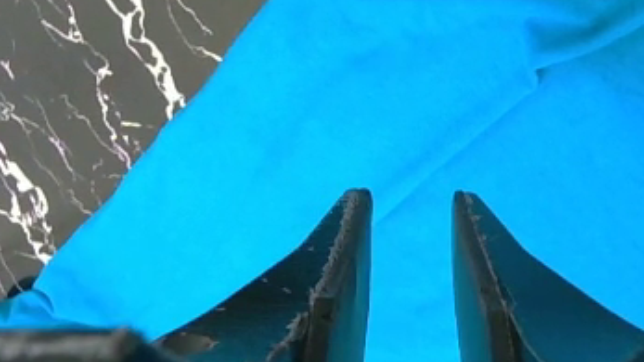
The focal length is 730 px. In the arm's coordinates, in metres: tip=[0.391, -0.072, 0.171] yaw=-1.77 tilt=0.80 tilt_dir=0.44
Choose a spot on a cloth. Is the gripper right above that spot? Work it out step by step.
Cloth: at (503, 26)
Spot straight below the gripper: (628, 75)
Offset right in the image: about -0.050 m
Offset up in the image: about 0.016 m
Image right, in the arm's axes = (cos(yaw), sin(yaw)) = (cos(-1.77), sin(-1.77)) = (-0.198, -0.980)
Image up, in the arm's axes = (-sin(yaw), cos(yaw)) = (0.980, -0.198)
Move = offset right * image right + offset up * image up = -0.050 * (-0.198, -0.980) + 0.016 * (0.980, -0.198) = (0.026, 0.046) m
New position = tip + move = (0.391, -0.072) + (0.026, 0.046) = (0.417, -0.026) m
Length of the move = sqrt(0.026^2 + 0.046^2) = 0.053 m
Lined up (within 0.02 m)? 0.053 >= 0.02, so no
